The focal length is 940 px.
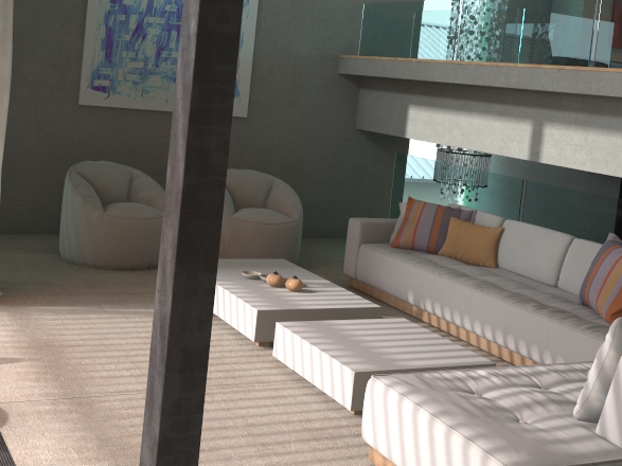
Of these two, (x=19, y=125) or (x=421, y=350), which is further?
(x=19, y=125)

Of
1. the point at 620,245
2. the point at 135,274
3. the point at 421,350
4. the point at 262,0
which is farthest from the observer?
the point at 262,0

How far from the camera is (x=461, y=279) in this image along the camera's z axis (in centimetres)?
662

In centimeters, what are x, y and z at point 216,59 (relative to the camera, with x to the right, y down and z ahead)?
(-24, -45, 238)

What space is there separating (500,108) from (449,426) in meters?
4.68

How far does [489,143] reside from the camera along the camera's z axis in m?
8.12

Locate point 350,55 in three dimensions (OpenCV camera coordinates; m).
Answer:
(0.41, -1.84, 9.58)

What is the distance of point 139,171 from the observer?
8265mm

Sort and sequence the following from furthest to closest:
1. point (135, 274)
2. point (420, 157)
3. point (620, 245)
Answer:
point (420, 157) > point (135, 274) > point (620, 245)

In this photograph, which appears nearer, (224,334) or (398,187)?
(224,334)

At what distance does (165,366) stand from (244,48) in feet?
23.3

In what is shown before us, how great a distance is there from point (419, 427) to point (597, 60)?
13.1 ft

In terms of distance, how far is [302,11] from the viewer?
9494mm

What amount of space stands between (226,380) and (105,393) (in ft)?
2.30

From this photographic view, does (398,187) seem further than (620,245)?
Yes

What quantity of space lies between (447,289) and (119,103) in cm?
383

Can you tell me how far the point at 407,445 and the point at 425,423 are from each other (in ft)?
0.54

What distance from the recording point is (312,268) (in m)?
8.48

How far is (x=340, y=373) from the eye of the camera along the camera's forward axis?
4.92 meters

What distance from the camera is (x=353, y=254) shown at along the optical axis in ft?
25.4

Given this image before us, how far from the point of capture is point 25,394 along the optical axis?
15.4 ft

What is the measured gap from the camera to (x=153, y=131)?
9.00 m

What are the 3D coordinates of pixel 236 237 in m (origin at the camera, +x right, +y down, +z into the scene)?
(-0.63, 0.04, 7.99)
